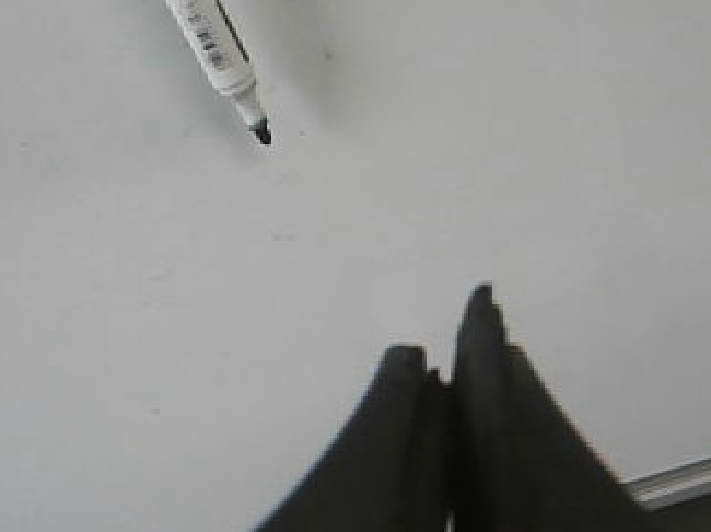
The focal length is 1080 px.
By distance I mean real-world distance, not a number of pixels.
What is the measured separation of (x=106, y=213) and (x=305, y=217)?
6.8 cm

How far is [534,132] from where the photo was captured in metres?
0.388

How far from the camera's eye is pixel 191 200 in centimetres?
38.3

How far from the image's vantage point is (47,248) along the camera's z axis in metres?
0.383

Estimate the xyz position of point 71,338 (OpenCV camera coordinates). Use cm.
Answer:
(-10.0, 2.5, 40.0)

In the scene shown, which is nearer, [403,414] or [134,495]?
[403,414]

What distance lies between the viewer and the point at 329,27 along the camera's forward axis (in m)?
0.361

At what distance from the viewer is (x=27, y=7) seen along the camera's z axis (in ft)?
1.135

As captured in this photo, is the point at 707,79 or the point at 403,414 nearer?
the point at 403,414

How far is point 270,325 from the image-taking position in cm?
40.9

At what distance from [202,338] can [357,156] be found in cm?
8.9

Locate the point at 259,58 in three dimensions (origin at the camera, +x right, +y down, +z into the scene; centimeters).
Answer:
(-3.2, -7.0, 36.3)

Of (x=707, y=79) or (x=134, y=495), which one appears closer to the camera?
(x=707, y=79)

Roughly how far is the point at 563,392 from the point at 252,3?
0.202m

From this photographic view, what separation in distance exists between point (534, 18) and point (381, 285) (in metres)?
0.115

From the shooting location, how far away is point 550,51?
0.375 meters

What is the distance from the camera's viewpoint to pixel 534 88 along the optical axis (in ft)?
1.247

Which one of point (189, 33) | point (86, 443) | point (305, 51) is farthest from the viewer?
point (86, 443)

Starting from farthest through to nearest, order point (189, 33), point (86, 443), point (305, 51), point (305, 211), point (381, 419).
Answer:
point (86, 443), point (305, 211), point (305, 51), point (189, 33), point (381, 419)

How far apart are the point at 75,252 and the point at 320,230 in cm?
8.4

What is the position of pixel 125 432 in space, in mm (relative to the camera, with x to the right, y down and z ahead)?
(-85, 61, 421)

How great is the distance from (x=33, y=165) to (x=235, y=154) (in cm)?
6.5

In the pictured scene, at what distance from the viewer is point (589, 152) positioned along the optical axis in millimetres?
394
